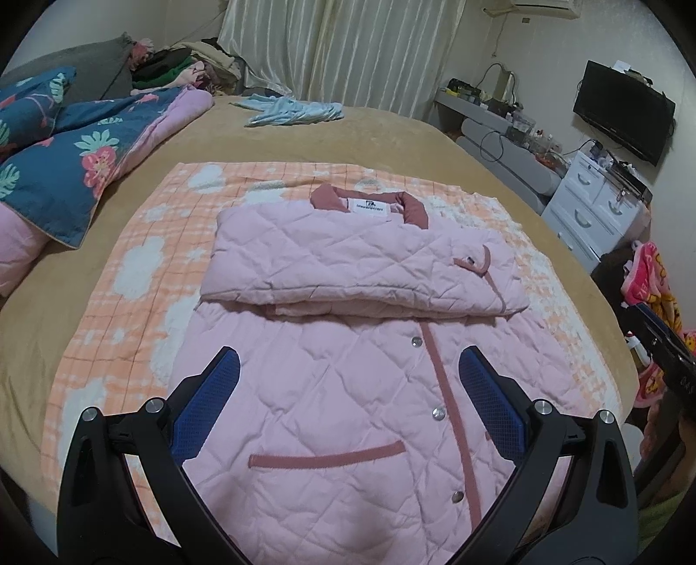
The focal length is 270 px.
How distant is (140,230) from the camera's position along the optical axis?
0.404 meters

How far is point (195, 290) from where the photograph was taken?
33.9cm

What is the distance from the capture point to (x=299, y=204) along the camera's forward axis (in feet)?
1.591

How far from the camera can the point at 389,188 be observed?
645mm

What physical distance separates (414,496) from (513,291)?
1.182 ft

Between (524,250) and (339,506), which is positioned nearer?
(339,506)

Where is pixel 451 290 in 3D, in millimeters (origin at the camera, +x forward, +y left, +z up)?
(349, -143, -19)

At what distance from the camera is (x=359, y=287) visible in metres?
0.306

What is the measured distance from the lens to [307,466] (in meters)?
0.189

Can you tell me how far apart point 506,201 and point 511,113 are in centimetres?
177.1

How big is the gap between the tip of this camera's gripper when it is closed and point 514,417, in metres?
0.086

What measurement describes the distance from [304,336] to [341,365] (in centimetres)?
5.4

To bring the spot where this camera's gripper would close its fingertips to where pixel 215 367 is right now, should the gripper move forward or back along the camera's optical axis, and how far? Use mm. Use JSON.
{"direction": "back", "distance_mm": 41}

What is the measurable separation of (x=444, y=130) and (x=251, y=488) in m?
3.232

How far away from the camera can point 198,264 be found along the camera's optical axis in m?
0.377

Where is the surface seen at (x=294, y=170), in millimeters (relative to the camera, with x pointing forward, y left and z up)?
(637, 135, 273)

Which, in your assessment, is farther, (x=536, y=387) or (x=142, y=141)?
(x=142, y=141)

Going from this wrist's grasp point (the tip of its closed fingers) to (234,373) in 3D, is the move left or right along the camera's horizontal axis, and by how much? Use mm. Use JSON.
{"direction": "left", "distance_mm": 48}

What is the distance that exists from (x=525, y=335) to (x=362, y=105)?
2.733 meters

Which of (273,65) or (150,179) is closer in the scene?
(150,179)

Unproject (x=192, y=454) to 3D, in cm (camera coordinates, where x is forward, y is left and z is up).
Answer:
(5.9, 4.8, -5.5)

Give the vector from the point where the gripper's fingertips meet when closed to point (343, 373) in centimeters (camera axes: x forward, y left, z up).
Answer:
(14.0, 0.4, -6.7)

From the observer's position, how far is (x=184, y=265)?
0.369m

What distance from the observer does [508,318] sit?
38.7cm

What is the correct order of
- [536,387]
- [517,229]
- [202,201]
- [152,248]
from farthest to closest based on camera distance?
[517,229] → [202,201] → [152,248] → [536,387]

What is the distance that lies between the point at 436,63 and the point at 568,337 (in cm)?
289.6

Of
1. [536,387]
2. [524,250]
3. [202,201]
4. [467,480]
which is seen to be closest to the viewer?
[467,480]
